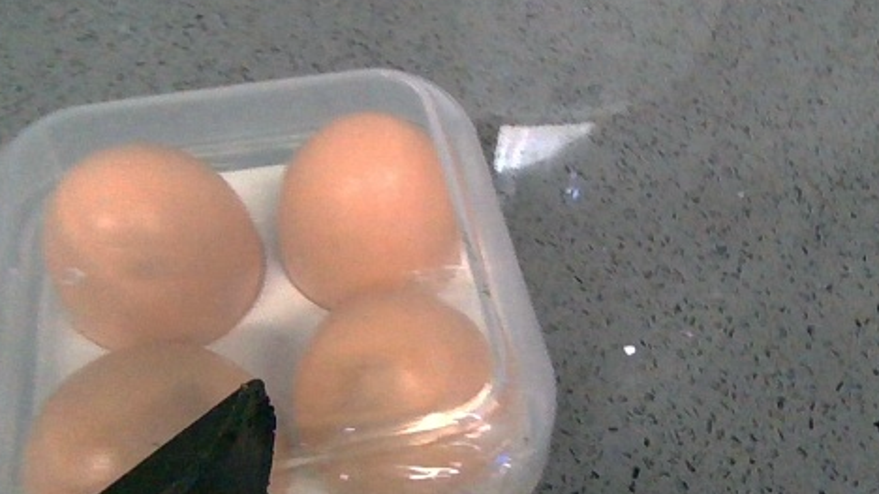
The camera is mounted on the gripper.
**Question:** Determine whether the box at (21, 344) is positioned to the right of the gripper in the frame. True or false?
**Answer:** false

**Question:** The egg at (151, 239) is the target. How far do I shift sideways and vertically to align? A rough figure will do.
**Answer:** left: 3 in, up: 0 in

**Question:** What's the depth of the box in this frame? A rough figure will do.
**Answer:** 6 in

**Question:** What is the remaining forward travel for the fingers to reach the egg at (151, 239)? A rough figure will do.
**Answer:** 2 in

